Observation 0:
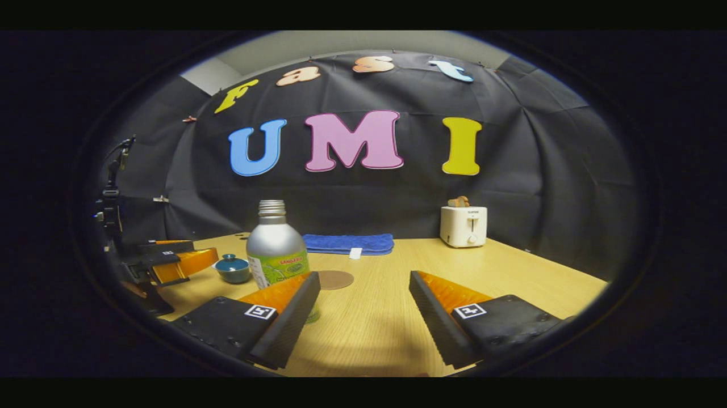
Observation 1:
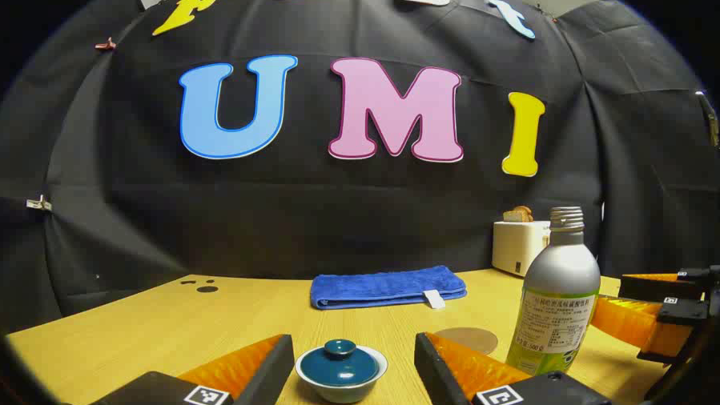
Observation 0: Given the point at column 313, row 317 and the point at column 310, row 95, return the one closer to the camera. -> The closer one is the point at column 313, row 317.
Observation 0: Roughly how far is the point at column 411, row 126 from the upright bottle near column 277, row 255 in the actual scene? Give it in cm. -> Looks like 61.4 cm.
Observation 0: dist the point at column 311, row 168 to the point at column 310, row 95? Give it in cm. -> Roughly 36.8 cm.
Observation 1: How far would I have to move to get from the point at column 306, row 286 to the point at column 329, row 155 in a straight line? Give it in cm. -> Close to 37.6 cm.
